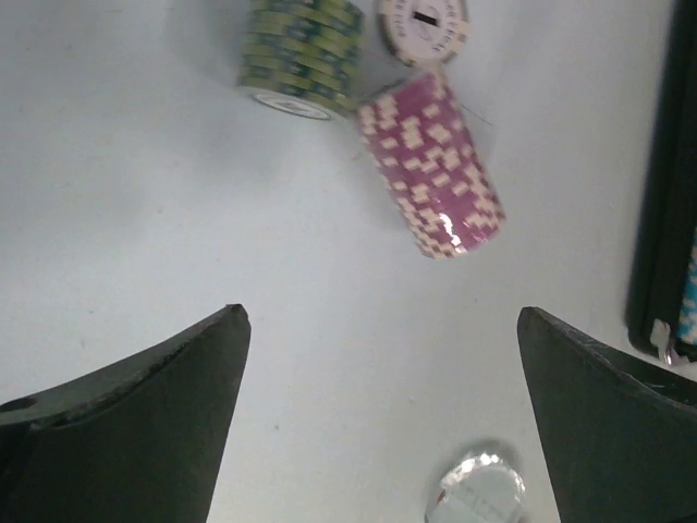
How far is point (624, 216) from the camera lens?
0.831 ft

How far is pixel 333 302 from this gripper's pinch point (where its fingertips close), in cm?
6.4

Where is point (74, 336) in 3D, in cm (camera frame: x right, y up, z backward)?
(-10.2, -2.8, -18.3)

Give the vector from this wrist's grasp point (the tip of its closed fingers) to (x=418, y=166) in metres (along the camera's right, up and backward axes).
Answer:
(0.016, 0.052, -0.019)

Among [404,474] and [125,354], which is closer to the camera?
[125,354]

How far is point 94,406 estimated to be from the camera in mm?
78

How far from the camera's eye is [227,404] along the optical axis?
132 mm

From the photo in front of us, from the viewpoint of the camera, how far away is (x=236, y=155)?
18.4 centimetres

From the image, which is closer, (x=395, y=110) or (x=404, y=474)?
(x=395, y=110)

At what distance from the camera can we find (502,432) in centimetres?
26.3

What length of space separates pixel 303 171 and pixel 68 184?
0.083 metres

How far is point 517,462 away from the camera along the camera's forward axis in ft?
0.898

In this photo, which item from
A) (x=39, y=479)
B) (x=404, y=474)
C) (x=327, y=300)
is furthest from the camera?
(x=404, y=474)

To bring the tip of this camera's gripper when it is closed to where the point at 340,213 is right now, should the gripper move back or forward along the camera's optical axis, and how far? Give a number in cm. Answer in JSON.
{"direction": "forward", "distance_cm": 5.3}

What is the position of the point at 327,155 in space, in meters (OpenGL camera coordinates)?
(-0.008, 0.044, -0.194)

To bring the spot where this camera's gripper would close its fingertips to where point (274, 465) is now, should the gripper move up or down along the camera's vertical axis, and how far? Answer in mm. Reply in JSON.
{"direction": "down", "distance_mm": 78}

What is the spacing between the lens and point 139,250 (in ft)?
0.596

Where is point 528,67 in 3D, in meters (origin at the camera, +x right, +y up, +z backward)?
(0.085, 0.091, -0.213)

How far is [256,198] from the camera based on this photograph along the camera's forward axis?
0.623 feet

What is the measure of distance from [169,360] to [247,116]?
110mm

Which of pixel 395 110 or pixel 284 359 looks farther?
pixel 284 359

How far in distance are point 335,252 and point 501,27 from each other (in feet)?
0.409

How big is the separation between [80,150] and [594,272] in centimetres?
25.3

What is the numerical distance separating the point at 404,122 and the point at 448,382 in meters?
0.142

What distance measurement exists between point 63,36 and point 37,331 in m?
0.103

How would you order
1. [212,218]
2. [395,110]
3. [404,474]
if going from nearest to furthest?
[395,110] < [212,218] < [404,474]

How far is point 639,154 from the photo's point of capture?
246 mm
